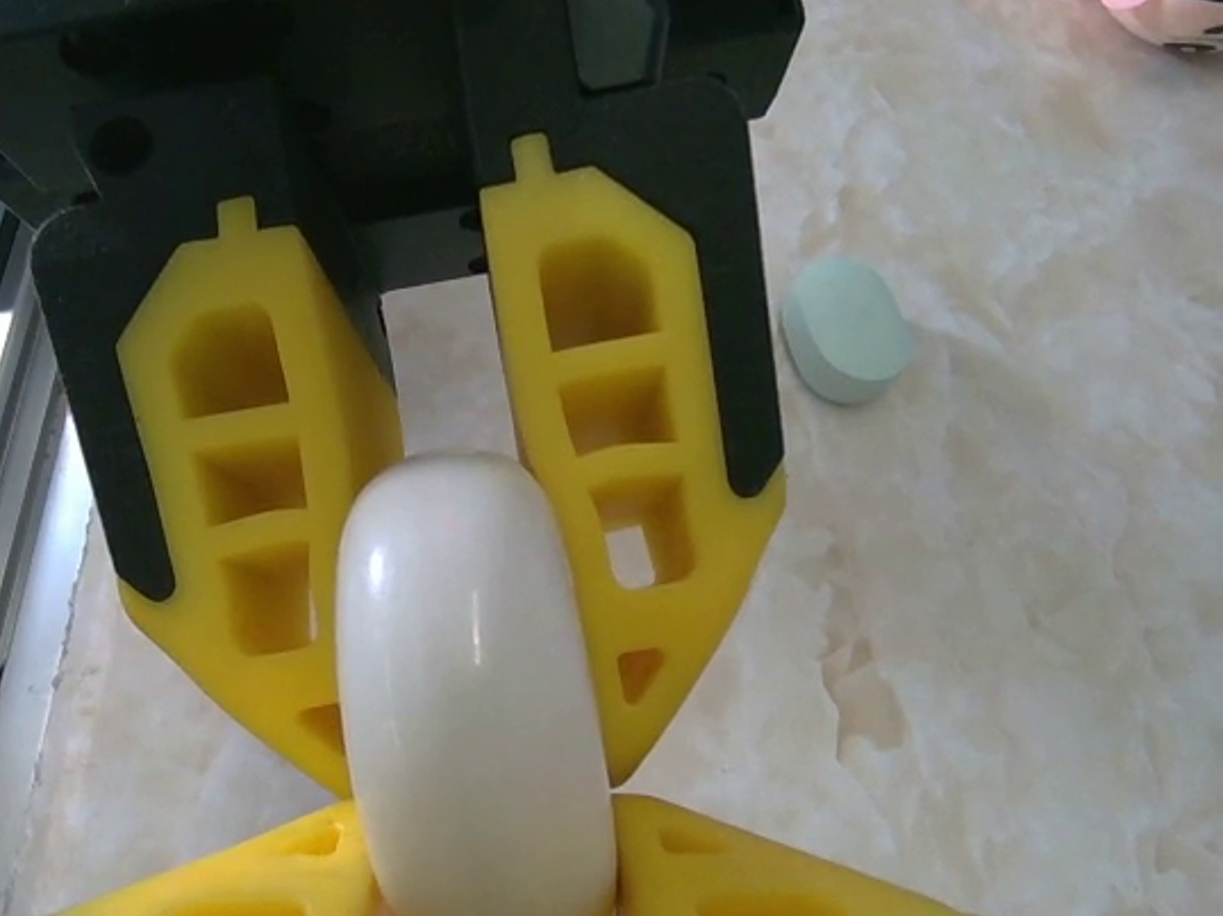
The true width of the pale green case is 1.8 inches.
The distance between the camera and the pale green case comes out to 13.7 inches.
